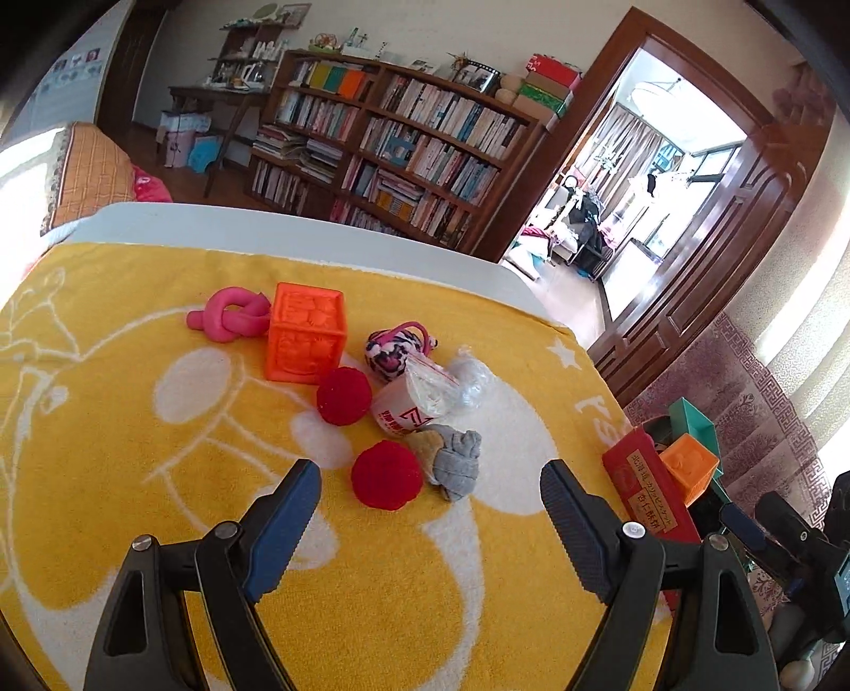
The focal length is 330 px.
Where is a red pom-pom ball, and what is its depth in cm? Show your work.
Position in the image: (385, 473)
Opposite edges: (355, 495), (416, 459)
Size in pixels = sqrt((416 - 355)^2 + (495 - 459)^2) = 71 px
Physical size ≈ 4.0 cm
Depth = focal length * physical size / size in pixels = 330 * 4.0 / 71 = 18.6 cm
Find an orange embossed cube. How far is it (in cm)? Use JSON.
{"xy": [308, 332], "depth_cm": 20.4}
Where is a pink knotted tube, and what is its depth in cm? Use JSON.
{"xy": [219, 322], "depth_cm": 20.5}
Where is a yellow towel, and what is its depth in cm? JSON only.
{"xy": [461, 584], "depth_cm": 17.0}
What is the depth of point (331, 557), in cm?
15.3
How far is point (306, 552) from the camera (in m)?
0.15
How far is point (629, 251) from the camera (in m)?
3.73
